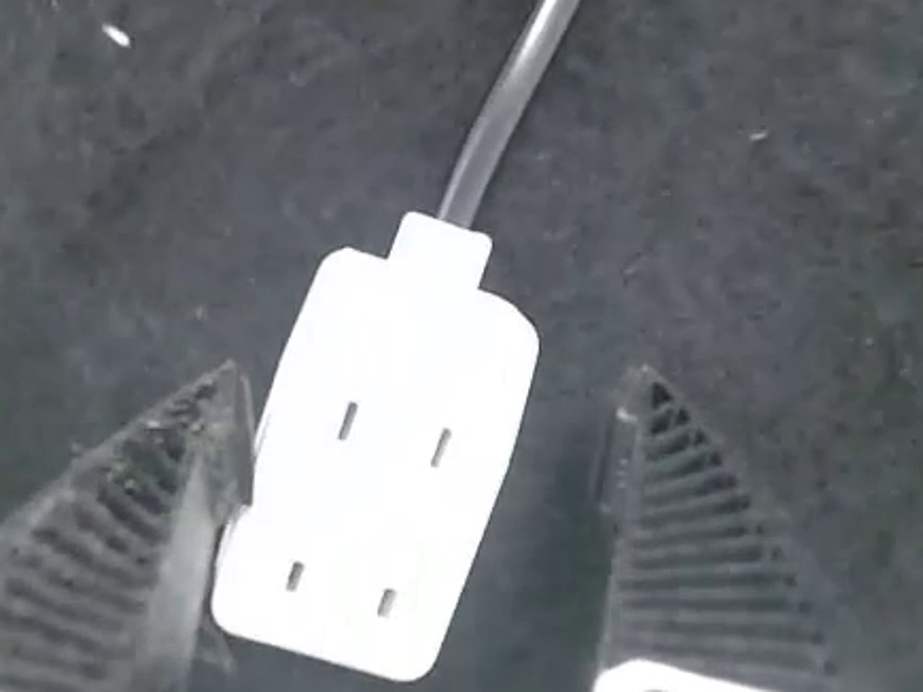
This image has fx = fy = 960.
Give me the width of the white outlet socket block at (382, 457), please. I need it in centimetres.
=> 2.9 cm
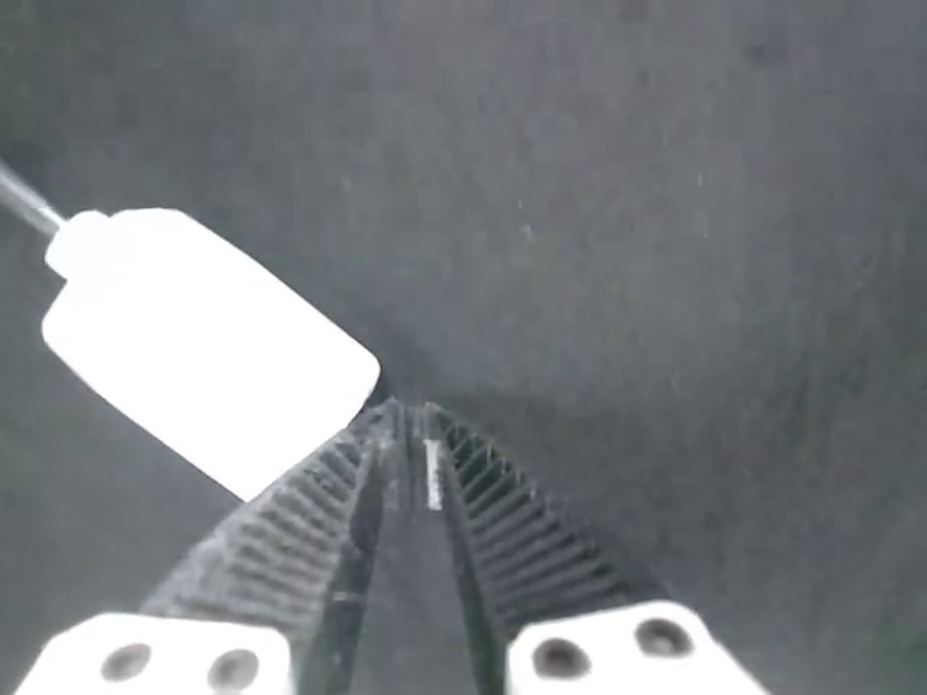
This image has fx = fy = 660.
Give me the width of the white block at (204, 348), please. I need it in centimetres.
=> 3.7 cm
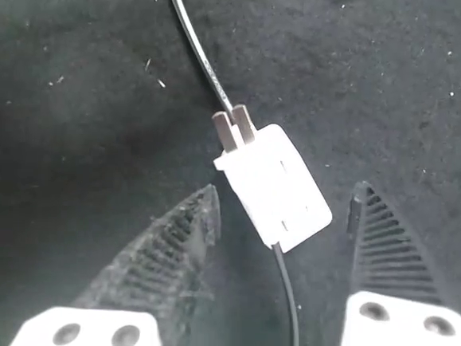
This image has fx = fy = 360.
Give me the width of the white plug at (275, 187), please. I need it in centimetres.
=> 3.2 cm
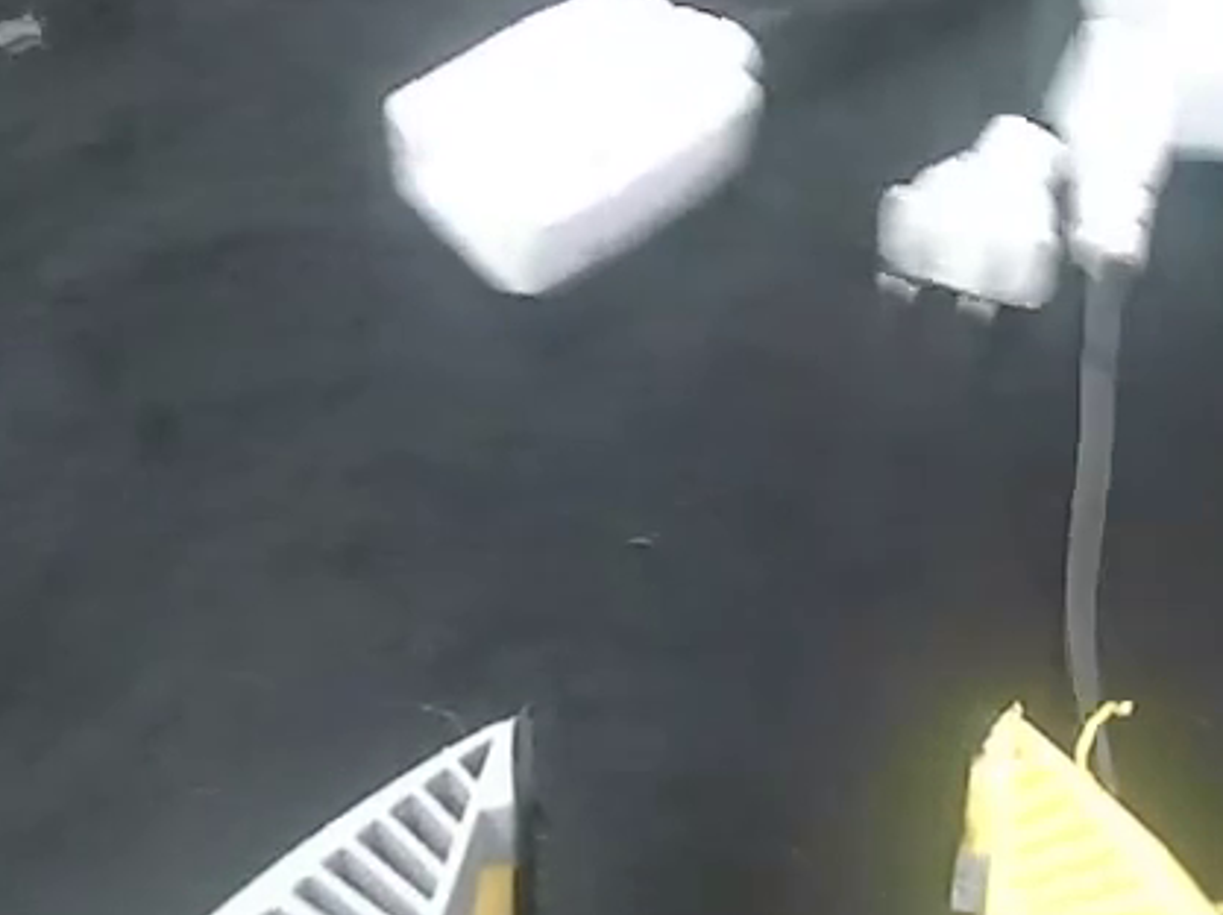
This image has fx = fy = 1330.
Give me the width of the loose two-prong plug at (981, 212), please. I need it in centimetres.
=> 3.0 cm
